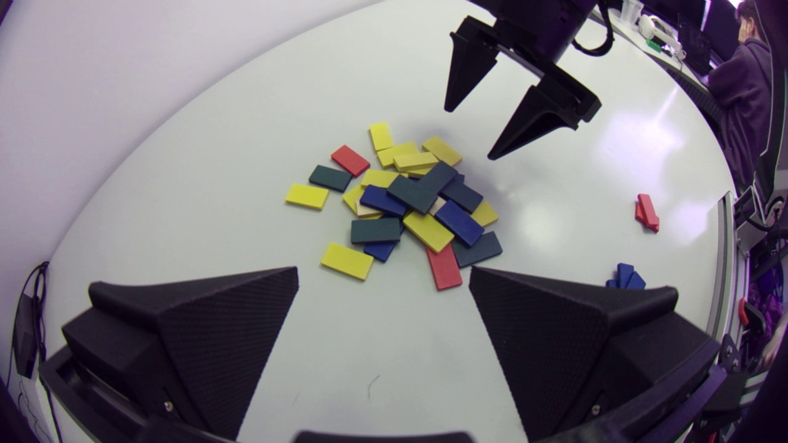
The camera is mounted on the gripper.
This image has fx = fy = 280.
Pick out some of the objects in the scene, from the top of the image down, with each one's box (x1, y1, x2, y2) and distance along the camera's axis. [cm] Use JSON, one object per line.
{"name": "yellow block", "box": [369, 122, 394, 151], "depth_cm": 30.3}
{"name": "yellow block", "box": [422, 137, 462, 167], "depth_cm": 29.2}
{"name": "yellow block", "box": [377, 142, 420, 168], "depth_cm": 28.8}
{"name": "red block", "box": [331, 145, 370, 177], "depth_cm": 29.5}
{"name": "yellow block", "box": [394, 152, 438, 172], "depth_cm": 27.0}
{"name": "blue block", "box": [419, 161, 458, 194], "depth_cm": 25.6}
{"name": "yellow block", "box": [361, 170, 399, 188], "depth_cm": 26.7}
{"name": "blue block", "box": [440, 180, 483, 213], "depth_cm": 24.7}
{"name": "yellow block", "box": [286, 183, 329, 210], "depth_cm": 27.1}
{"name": "blue block", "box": [360, 185, 407, 218], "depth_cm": 25.1}
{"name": "yellow block", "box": [342, 185, 364, 215], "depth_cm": 26.5}
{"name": "yellow block", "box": [471, 200, 499, 226], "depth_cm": 24.2}
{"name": "blue block", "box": [435, 201, 484, 246], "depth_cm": 23.5}
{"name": "yellow block", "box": [403, 212, 454, 253], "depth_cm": 23.5}
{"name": "yellow block", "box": [321, 242, 374, 281], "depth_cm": 23.1}
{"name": "red block", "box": [425, 244, 462, 290], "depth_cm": 22.0}

